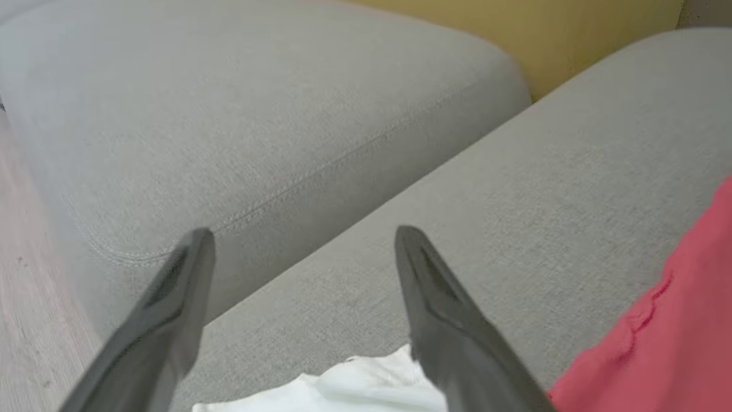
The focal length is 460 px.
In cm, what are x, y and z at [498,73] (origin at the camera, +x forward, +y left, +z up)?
(56.3, -15.3, 15.6)

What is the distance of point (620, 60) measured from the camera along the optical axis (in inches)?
19.64

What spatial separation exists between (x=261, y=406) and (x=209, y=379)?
0.133ft

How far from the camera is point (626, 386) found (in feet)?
0.65

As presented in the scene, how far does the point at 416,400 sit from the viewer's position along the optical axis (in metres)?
0.20

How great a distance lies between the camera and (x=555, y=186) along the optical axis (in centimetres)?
32.0

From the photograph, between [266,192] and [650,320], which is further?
[266,192]

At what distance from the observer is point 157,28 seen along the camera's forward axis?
2.273 feet

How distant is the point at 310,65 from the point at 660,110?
341mm

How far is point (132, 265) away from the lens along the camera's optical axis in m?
0.37

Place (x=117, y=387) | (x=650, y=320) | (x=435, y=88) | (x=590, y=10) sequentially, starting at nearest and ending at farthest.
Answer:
(x=117, y=387) → (x=650, y=320) → (x=435, y=88) → (x=590, y=10)

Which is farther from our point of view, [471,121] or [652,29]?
[652,29]

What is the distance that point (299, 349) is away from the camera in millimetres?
240

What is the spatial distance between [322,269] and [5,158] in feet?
4.35

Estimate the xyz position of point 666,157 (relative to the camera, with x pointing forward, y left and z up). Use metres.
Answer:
(0.328, -0.196, 0.032)

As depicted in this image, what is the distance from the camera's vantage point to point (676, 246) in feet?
0.87

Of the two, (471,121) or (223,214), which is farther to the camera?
(471,121)

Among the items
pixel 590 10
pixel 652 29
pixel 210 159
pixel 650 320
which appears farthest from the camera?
pixel 652 29

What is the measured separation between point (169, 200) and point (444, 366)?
14.32 inches

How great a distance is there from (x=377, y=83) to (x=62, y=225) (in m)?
0.36

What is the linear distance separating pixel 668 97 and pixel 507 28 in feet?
0.92

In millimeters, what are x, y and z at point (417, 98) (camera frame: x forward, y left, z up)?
(498, -52, 114)

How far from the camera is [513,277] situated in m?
0.26
